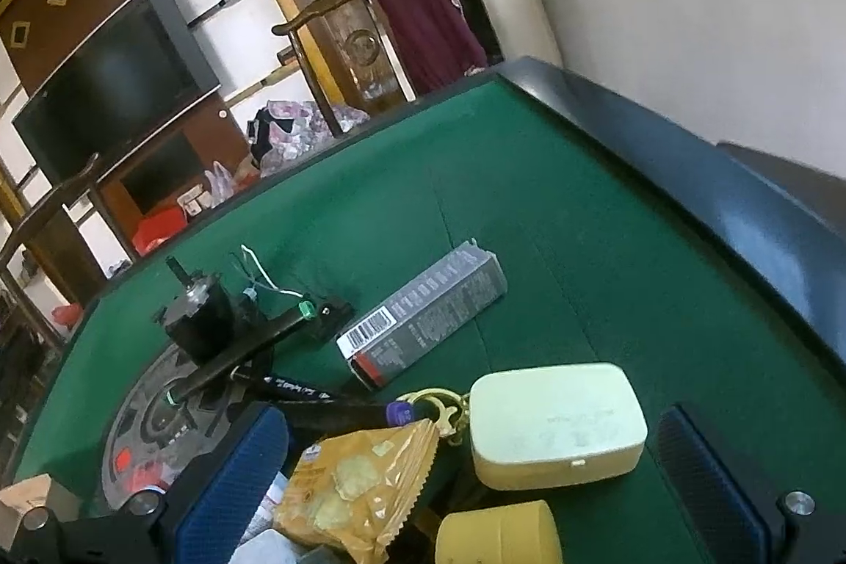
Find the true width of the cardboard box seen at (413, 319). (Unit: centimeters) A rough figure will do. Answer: 4 centimeters, roughly.
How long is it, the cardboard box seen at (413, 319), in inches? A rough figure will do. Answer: close to 4 inches
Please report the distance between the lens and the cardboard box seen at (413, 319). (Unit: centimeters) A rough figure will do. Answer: 23 centimeters or so.
